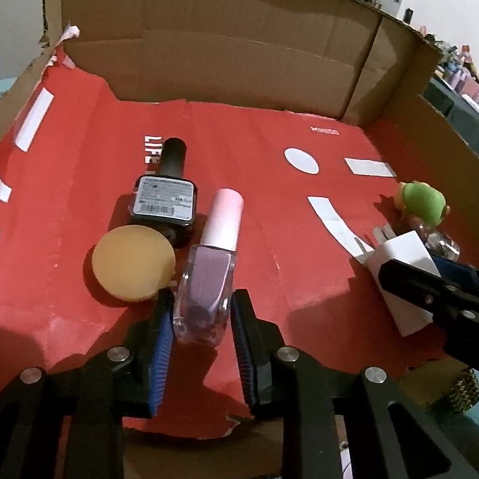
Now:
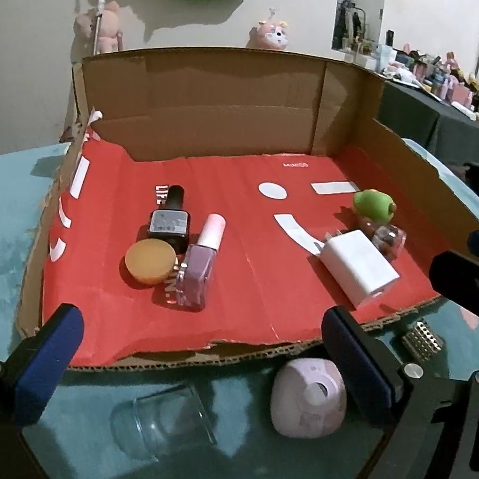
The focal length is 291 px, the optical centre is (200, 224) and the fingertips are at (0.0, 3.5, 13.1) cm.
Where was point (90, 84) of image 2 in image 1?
out of view
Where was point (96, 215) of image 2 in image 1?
[52, 178]
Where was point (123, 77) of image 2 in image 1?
out of view
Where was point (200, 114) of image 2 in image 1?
[215, 46]
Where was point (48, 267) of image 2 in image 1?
out of view
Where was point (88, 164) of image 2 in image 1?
[51, 99]
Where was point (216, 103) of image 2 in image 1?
[238, 35]
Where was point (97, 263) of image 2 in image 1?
[47, 263]
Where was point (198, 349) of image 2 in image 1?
[210, 439]
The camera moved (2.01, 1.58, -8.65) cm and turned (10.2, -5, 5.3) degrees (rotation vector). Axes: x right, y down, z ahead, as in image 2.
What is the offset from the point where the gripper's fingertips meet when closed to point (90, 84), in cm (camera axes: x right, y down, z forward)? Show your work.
In image 1: out of view, so can't triangulate
Depth ≈ 27.4 cm
Right of the camera ≈ -12.0 cm
Down from the camera ≈ -15.2 cm
Offset = (right, down, depth) - fingertips = (-12.0, -15.2, 27.4) - (0.0, 3.5, 13.1) = (-12.0, -18.7, 14.3) cm
Between the fingers? no
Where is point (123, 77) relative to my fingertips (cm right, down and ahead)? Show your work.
In image 1: out of view, so can't triangulate
Depth ≈ 27.7 cm
Right of the camera ≈ -8.3 cm
Down from the camera ≈ -15.8 cm
Offset = (right, down, depth) - fingertips = (-8.3, -15.8, 27.7) - (0.0, 3.5, 13.1) = (-8.3, -19.3, 14.6) cm
Between the fingers? no
